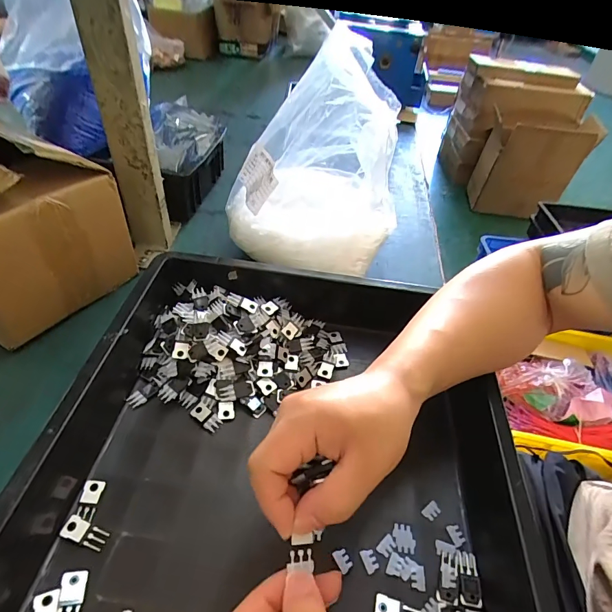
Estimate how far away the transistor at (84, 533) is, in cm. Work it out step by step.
Edges: (65, 523), (104, 546)
Physical size ~ 3.6 cm
Size in pixels = sqrt((104 - 65)**2 + (546 - 523)**2) = 45 px
Focal length ~ 390 px
Distance from the camera = focal length * physical size / size in pixels = 390 * 3.6 / 45 = 31.2 cm
